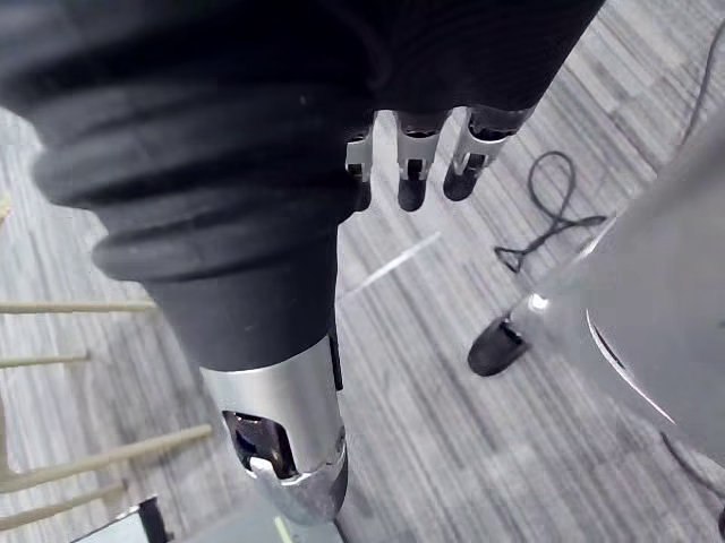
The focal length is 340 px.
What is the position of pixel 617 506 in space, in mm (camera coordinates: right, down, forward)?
(412, 345, 521)

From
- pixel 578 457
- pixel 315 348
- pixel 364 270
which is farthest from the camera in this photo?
pixel 364 270

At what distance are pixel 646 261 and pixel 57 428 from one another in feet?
5.316

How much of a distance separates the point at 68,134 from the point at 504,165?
2.334 feet

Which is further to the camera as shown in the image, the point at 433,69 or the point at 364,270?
the point at 364,270

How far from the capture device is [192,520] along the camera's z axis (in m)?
0.866

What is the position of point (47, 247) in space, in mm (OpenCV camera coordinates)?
(-1153, -139, 1294)

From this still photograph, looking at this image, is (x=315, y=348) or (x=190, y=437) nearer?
(x=315, y=348)

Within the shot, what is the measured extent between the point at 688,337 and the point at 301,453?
127 millimetres

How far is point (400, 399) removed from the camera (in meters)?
0.670

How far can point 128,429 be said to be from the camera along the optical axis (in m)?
1.010

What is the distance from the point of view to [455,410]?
626mm

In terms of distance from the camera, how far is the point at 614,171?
1.905ft

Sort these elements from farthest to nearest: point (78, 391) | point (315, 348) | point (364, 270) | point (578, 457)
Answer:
1. point (78, 391)
2. point (364, 270)
3. point (578, 457)
4. point (315, 348)

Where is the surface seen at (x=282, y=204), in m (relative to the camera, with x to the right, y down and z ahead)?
(-0.011, -0.012, 0.052)

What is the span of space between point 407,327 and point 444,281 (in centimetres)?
11.6

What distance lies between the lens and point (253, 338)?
0.058 metres

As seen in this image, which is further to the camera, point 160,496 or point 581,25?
point 160,496

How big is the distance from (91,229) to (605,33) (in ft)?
4.899

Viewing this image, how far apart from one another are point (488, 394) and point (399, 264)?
29.3cm

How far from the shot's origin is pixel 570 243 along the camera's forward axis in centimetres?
58.6

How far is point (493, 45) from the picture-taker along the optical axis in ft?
0.227

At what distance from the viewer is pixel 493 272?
625 mm
